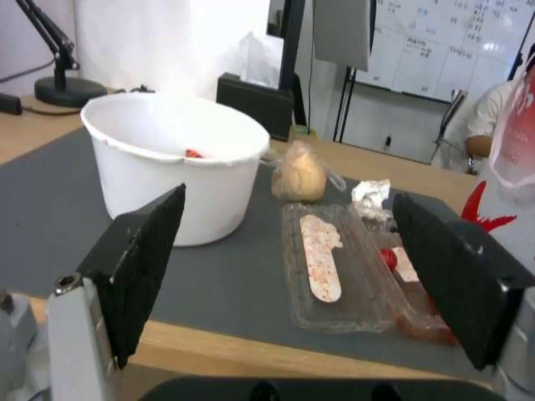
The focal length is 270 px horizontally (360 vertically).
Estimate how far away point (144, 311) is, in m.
0.10
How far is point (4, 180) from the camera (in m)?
0.35
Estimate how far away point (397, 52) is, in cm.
268.2
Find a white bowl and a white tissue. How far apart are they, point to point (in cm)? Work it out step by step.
White bowl: at (142, 132), depth ~ 40.8 cm
White tissue: at (261, 50), depth ~ 70.9 cm
Difference in the image plane ~ 27.8 cm
Depth difference = 70.9 - 40.8 = 30.1 cm
Total distance = sqrt(difference in the image plane**2 + depth difference**2) = sqrt(27.8**2 + 30.1**2) = 41.0 cm
